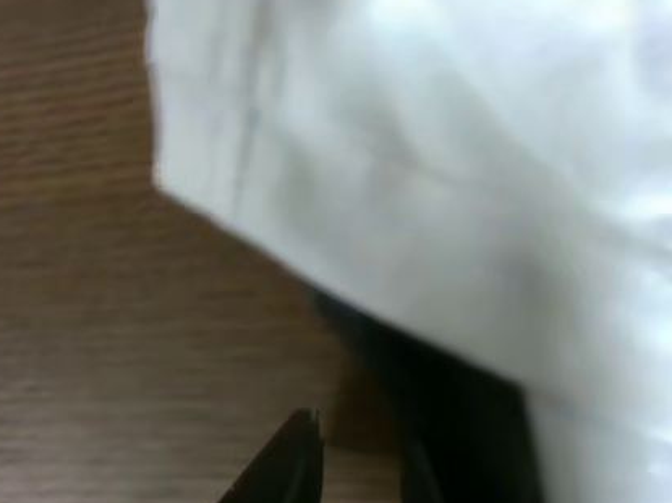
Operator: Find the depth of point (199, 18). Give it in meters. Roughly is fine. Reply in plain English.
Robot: From where the picture was taken, point (199, 18) is about 0.11 meters away.
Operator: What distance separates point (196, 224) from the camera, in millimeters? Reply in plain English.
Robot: The camera sees point (196, 224) at a depth of 111 millimeters.
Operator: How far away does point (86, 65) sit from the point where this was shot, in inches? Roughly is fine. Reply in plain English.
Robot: The z-distance from the camera to point (86, 65) is 5 inches.
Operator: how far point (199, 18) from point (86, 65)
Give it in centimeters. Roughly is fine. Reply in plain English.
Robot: The vector from point (199, 18) to point (86, 65) has a length of 3 centimeters.
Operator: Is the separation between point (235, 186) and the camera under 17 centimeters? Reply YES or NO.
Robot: YES
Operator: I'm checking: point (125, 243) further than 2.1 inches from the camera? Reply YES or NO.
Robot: YES
